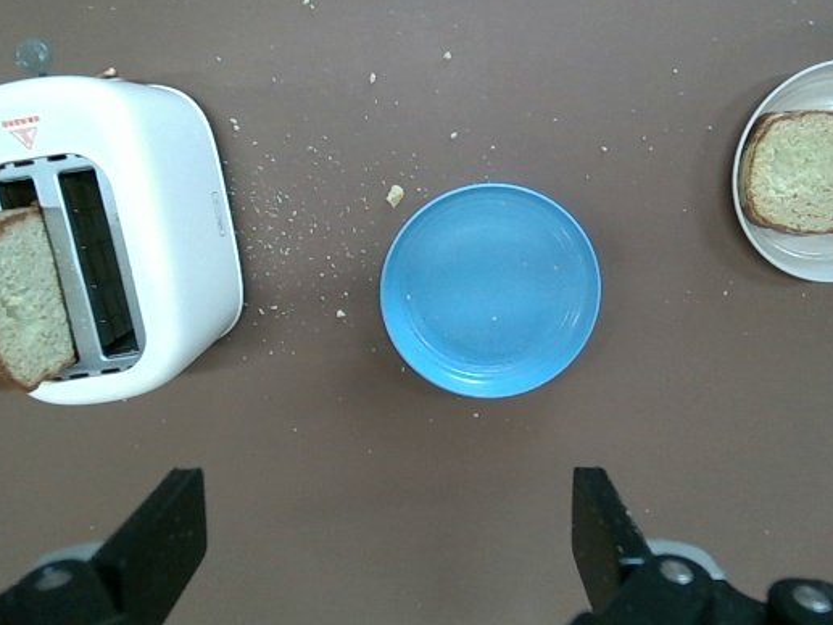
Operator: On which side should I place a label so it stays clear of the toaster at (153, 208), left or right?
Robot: right
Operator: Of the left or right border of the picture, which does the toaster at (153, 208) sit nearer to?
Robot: left
